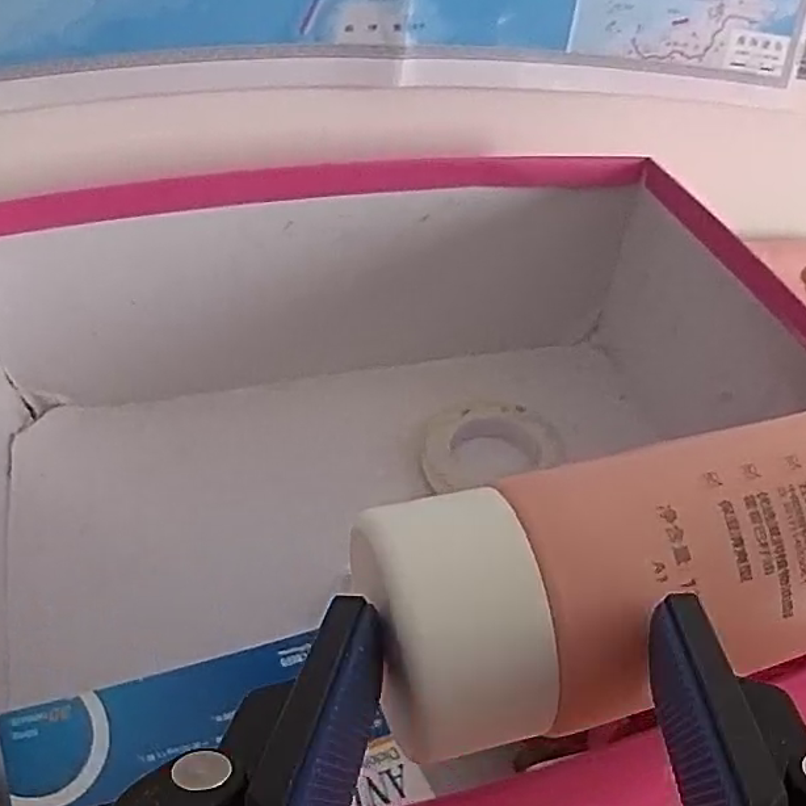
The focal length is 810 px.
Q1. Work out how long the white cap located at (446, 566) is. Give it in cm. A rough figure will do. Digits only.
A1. 4

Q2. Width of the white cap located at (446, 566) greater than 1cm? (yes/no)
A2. Yes.

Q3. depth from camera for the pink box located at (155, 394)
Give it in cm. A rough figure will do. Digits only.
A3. 33

